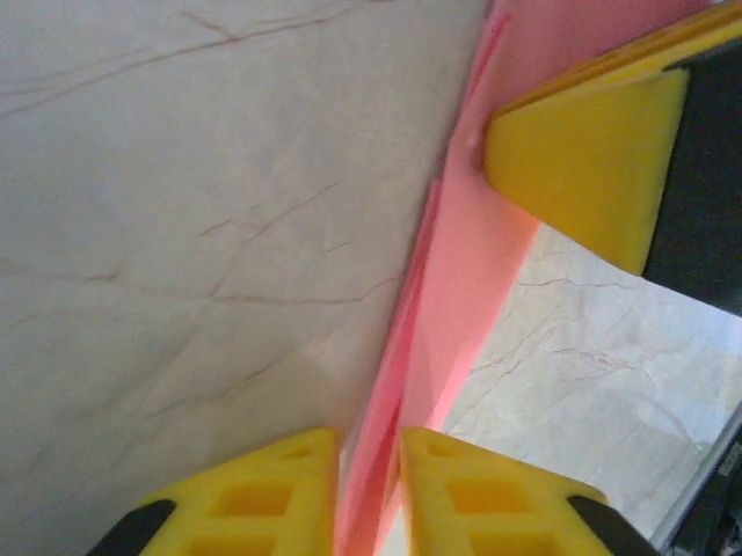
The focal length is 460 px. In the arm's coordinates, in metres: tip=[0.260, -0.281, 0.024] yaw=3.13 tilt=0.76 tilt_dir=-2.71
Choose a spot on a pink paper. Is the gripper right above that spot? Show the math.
Pink paper: pixel (475, 238)
Spot straight below the gripper: (351, 441)
Offset right in the image ≈ 0.038 m
Offset up in the image ≈ 0.041 m
Image right, in the arm's axes = (cos(yaw), sin(yaw)) = (cos(3.13), sin(3.13)) = (-1.000, 0.012)
Image up, in the arm's axes = (-sin(yaw), cos(yaw)) = (-0.012, -1.000)
Move = offset right · image right + offset up · image up = 0.038 · (-1.000, 0.012) + 0.041 · (-0.012, -1.000) = (-0.038, -0.041) m
New position = tip + move = (0.260, -0.281) + (-0.038, -0.041) = (0.222, -0.322) m
Distance to move = √((-0.038)² + (-0.041)²) = 0.056 m
Lined up (within 0.02 m)? 0.056 ≥ 0.02, so no
